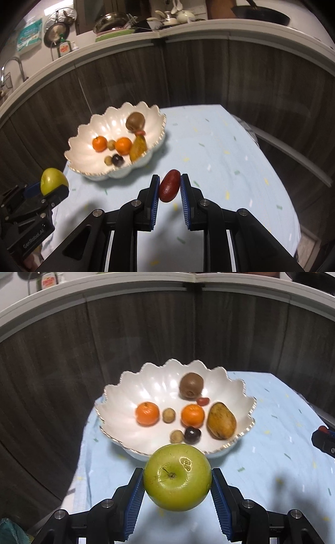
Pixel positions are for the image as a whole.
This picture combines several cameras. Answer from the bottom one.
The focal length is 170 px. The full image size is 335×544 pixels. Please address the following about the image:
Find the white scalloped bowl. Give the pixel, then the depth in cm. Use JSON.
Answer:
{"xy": [122, 396], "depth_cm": 34.7}

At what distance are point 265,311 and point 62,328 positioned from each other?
1.971 feet

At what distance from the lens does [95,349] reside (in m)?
0.440

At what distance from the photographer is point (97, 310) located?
38.9cm

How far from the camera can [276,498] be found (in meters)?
0.185

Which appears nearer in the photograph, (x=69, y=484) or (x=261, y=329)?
(x=261, y=329)

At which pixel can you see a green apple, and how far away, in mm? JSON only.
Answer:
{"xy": [177, 477], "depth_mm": 93}

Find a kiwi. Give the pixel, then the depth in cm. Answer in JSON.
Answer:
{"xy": [191, 385], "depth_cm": 35.3}

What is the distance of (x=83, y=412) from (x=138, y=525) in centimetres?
41.9

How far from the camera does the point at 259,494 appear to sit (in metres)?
0.196

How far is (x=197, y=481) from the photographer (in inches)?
3.62

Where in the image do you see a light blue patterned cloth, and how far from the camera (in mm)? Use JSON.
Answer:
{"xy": [283, 418], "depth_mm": 317}

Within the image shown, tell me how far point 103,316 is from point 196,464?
0.480 m

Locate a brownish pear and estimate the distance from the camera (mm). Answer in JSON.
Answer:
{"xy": [220, 421], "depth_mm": 262}

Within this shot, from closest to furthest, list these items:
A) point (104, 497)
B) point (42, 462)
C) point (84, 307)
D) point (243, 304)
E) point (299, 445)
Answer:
point (104, 497)
point (299, 445)
point (84, 307)
point (42, 462)
point (243, 304)

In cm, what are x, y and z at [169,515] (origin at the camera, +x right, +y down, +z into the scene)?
(0.0, 14.1, 18.9)

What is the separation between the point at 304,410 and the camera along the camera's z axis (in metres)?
0.328

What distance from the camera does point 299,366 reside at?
1.364ft

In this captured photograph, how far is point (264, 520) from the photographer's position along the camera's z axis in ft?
0.169

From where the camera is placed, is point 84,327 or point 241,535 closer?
point 241,535

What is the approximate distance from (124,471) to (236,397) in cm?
25.1

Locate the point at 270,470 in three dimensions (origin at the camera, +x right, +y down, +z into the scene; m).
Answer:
(0.169, 0.099, 0.226)
